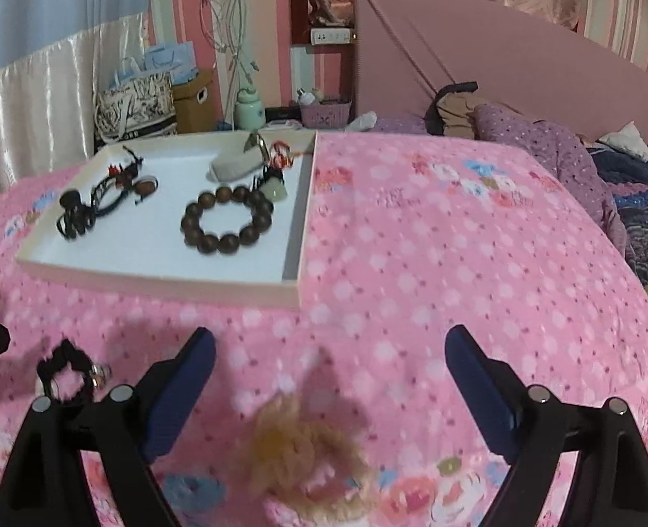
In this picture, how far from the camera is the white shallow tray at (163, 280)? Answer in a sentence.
The camera is 22.4 centimetres from the white shallow tray at (163, 280).
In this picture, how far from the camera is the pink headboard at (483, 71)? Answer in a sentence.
The camera is 95.6 centimetres from the pink headboard at (483, 71).
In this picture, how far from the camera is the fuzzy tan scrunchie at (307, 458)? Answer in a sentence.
The camera is 15.6 centimetres from the fuzzy tan scrunchie at (307, 458).
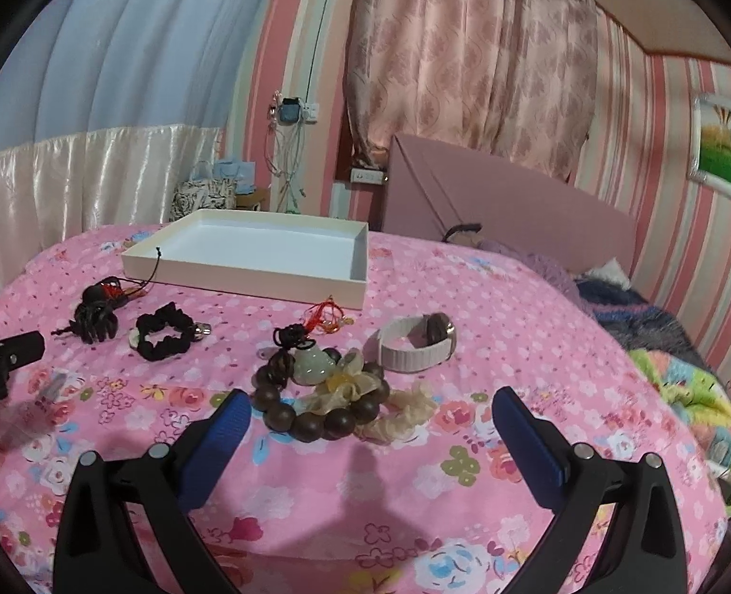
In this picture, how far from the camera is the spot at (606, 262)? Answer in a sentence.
The camera is 152.8 centimetres from the spot at (606, 262).
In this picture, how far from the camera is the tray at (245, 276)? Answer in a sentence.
The camera is 30.2 centimetres from the tray at (245, 276).
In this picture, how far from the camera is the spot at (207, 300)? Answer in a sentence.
The camera is 29.4 centimetres from the spot at (207, 300).
